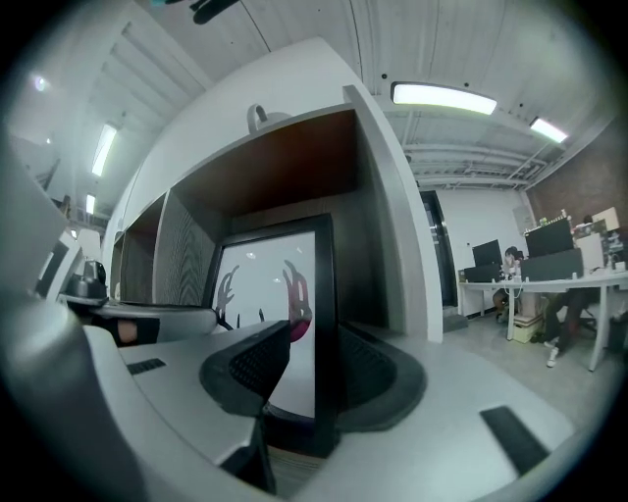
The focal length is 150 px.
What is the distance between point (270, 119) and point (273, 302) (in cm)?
23.7

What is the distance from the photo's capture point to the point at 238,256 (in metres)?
0.14

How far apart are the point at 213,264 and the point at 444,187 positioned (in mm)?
4034

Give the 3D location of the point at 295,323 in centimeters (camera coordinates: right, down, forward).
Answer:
(-1.3, 6.0, 11.1)

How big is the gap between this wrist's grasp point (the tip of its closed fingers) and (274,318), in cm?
2.9

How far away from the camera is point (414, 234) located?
0.07m

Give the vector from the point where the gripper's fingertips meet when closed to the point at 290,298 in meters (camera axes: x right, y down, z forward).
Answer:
(-0.011, -0.011, 0.013)

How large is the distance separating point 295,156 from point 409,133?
2.49 meters

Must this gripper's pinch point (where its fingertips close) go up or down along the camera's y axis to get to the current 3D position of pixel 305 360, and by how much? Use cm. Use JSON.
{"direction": "down", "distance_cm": 3.3}

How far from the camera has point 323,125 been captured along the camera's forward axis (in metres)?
0.11

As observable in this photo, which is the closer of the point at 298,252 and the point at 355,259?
the point at 298,252

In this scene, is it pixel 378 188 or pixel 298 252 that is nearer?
pixel 378 188

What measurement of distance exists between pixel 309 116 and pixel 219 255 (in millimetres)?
167

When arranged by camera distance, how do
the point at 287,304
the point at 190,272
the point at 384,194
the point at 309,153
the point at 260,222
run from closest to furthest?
the point at 384,194 → the point at 287,304 → the point at 309,153 → the point at 190,272 → the point at 260,222

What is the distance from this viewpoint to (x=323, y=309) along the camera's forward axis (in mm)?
109

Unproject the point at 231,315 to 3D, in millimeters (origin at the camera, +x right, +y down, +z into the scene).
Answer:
(-83, 68, 133)

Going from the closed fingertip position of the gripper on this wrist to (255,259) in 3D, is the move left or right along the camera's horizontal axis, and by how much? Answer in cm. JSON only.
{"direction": "left", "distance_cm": 4.8}

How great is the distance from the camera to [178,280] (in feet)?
0.53

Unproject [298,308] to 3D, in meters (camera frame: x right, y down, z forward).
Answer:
(-0.011, 0.048, 0.115)

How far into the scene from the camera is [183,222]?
0.577 feet

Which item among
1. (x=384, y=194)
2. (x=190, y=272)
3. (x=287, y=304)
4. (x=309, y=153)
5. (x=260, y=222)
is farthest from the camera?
(x=260, y=222)

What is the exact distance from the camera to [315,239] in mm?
128

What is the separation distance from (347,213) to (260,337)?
0.20 m

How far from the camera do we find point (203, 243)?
8.31 inches

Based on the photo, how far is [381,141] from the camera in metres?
0.08

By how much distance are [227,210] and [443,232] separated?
354.2 cm

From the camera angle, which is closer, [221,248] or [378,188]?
[378,188]
